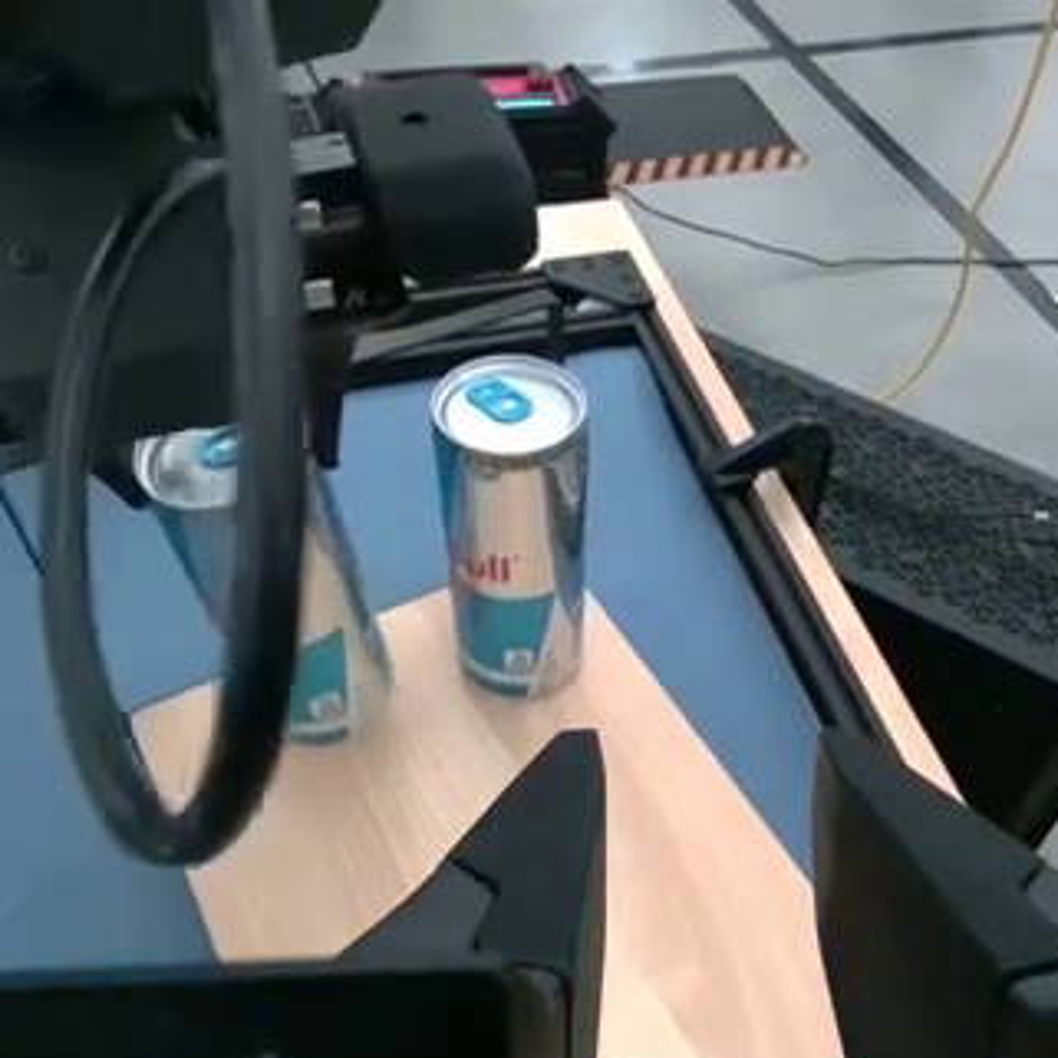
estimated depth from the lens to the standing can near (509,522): 362 millimetres
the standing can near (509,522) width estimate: 48 millimetres
